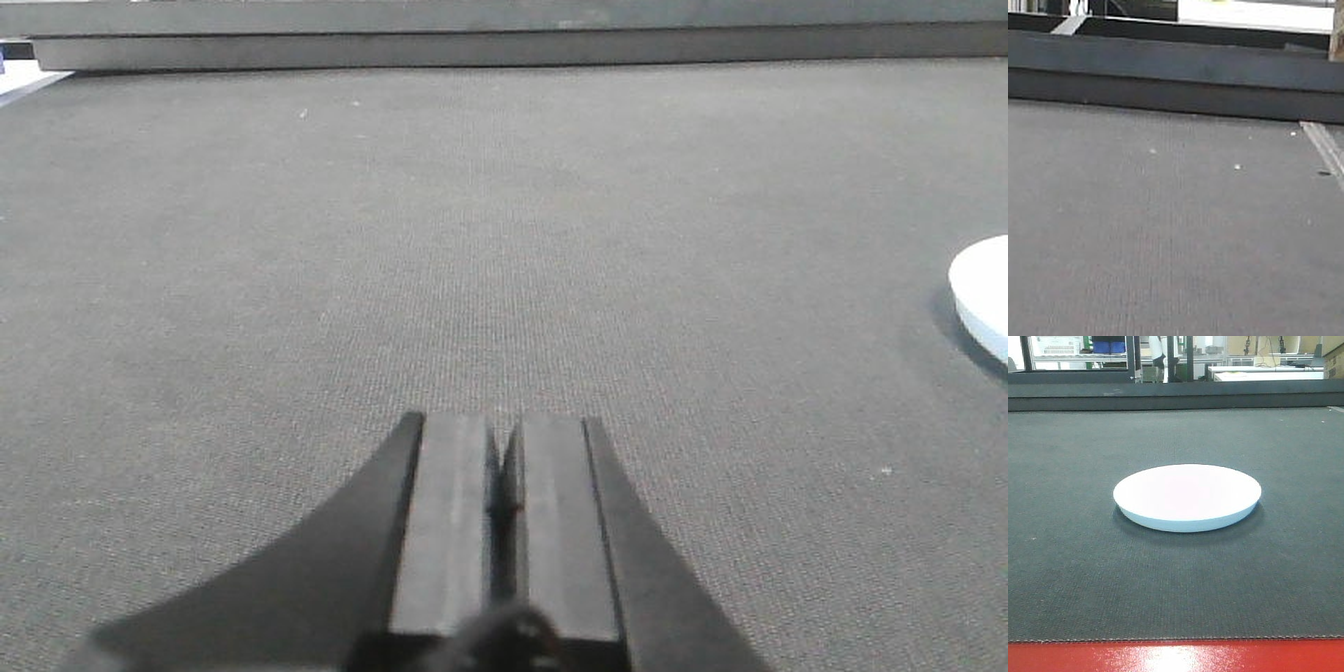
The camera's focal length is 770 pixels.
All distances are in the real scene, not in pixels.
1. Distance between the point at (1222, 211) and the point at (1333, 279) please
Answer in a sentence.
A straight line from the point at (1222, 211) to the point at (1333, 279) would be 0.138 meters long.
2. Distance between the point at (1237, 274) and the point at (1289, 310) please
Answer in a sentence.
A straight line from the point at (1237, 274) to the point at (1289, 310) would be 0.058 meters long.
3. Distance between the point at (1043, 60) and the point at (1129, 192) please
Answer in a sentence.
A straight line from the point at (1043, 60) to the point at (1129, 192) would be 0.330 meters long.
